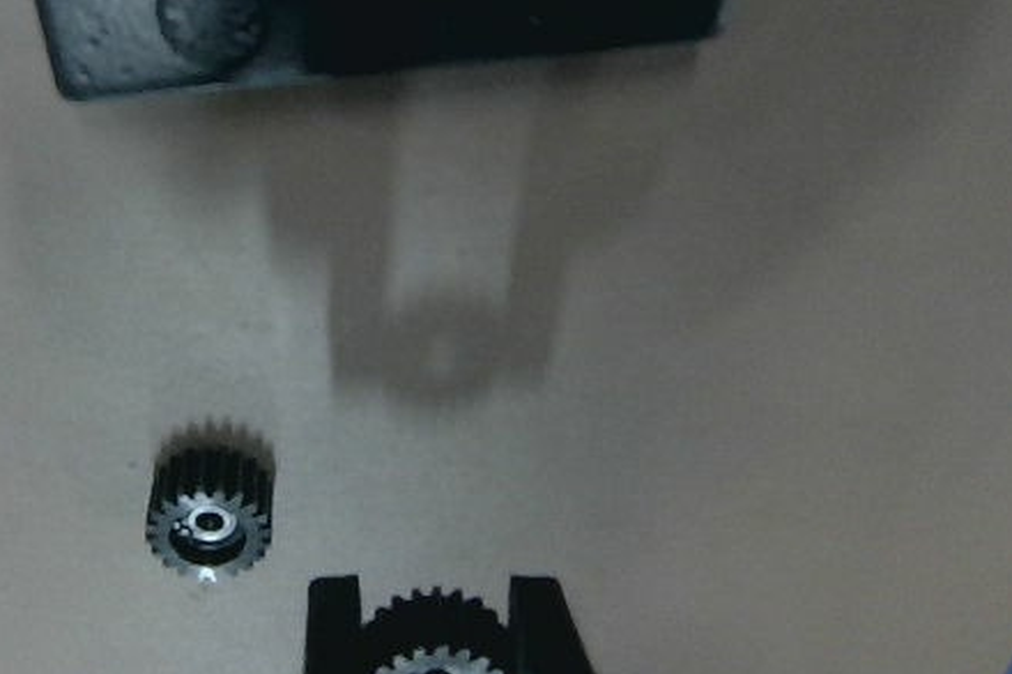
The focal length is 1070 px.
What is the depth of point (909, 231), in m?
0.17
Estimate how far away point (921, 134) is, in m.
0.16
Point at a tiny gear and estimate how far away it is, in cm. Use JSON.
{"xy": [210, 518], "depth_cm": 18.7}
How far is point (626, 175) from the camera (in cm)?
16.3
